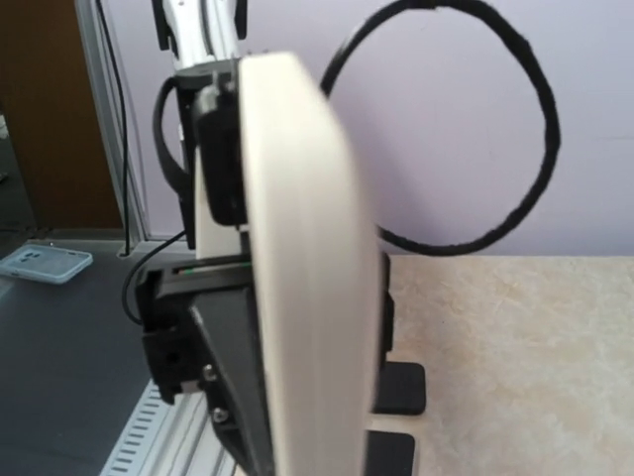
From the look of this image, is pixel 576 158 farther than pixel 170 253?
No

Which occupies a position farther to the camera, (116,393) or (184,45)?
(116,393)

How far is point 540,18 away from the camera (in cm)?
61.3

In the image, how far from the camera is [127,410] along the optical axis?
1.687ft

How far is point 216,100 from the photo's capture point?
0.448 feet

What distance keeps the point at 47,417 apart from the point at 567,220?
0.78 meters

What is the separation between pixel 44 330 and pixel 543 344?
0.65 meters

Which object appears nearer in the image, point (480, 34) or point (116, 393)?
point (116, 393)

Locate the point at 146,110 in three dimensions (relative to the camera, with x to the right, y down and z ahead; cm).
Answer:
(-26.0, -20.0, 75.9)

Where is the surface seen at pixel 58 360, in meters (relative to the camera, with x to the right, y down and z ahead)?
(-0.320, 0.154, 0.589)

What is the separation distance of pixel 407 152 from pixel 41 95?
3.963ft

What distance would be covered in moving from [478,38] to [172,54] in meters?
0.44

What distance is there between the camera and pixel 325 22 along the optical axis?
65.4 centimetres

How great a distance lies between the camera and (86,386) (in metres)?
0.55

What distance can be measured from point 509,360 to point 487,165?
309 millimetres

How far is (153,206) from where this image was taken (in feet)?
2.77

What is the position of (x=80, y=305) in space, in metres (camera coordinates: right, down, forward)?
(-0.335, 0.098, 0.690)

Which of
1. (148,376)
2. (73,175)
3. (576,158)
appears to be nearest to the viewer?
(148,376)

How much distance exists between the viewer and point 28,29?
50.71 inches

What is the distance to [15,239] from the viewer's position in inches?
35.20

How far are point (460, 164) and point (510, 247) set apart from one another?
17.0 centimetres

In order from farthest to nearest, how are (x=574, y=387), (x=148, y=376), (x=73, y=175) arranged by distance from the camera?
(x=73, y=175), (x=148, y=376), (x=574, y=387)

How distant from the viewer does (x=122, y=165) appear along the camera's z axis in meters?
0.78
